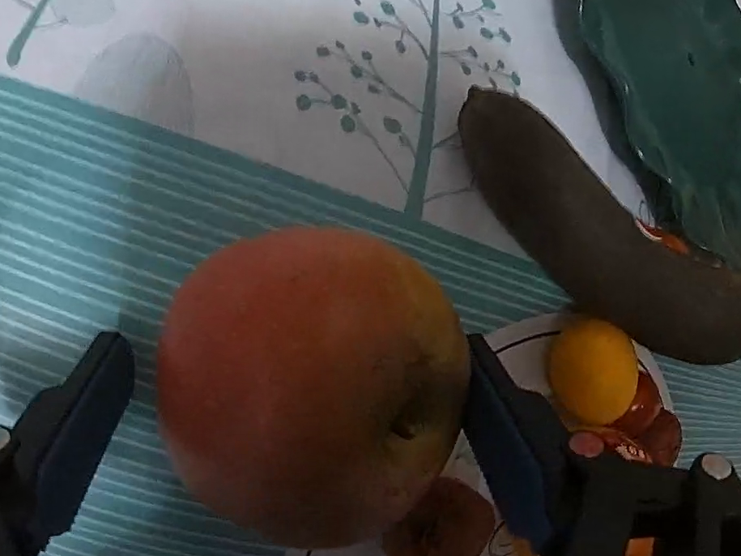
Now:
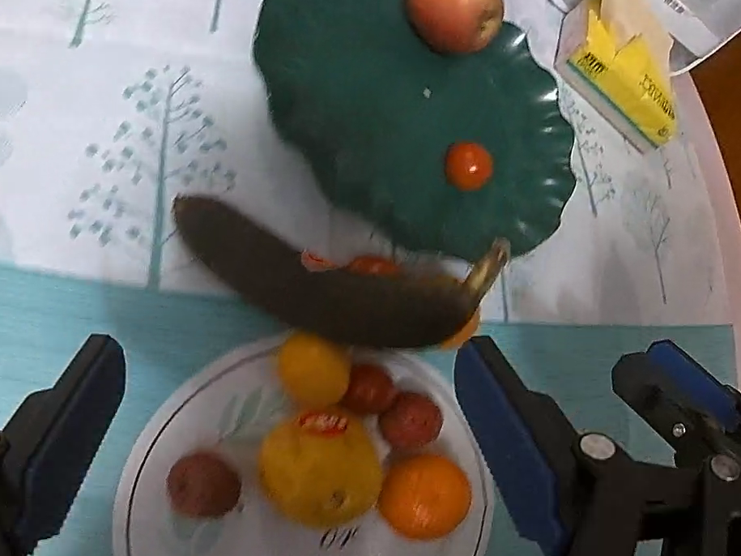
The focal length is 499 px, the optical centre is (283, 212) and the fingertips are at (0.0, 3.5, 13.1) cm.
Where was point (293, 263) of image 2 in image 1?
[625, 225]
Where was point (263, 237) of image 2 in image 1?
[591, 180]
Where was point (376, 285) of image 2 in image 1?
[700, 277]
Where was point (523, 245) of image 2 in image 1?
out of view
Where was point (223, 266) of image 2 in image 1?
[539, 207]
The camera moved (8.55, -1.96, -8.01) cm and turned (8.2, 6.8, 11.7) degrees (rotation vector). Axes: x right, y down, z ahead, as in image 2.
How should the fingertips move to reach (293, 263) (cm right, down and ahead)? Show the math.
Match in image 1: (625, 225)
Lens distortion: too large to triangulate
Depth ~ 21.7 cm
Right of the camera = (x - centre x) * depth / focal length = (293 - 283) * 21.7 / 499 = 0.4 cm
Down from the camera = (y - centre y) * depth / focal length = (263 - 212) * 21.7 / 499 = 2.2 cm
From the fingertips = (right, down, depth) - fingertips = (0.4, 2.2, 21.7) - (0.0, 3.5, 13.1) = (0.4, -1.3, 8.6) cm
Would closing now pinch that exact spot? no
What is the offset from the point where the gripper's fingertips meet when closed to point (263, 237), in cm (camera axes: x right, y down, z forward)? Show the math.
Match in image 1: (591, 180)
Lens distortion: too large to triangulate
Depth ~ 22.2 cm
Right of the camera = (x - centre x) * depth / focal length = (263 - 283) * 22.2 / 499 = -0.9 cm
Down from the camera = (y - centre y) * depth / focal length = (237 - 212) * 22.2 / 499 = 1.1 cm
From the fingertips = (right, down, depth) - fingertips = (-0.9, 1.1, 22.2) - (0.0, 3.5, 13.1) = (-0.9, -2.4, 9.1) cm
Would closing now pinch that exact spot? no
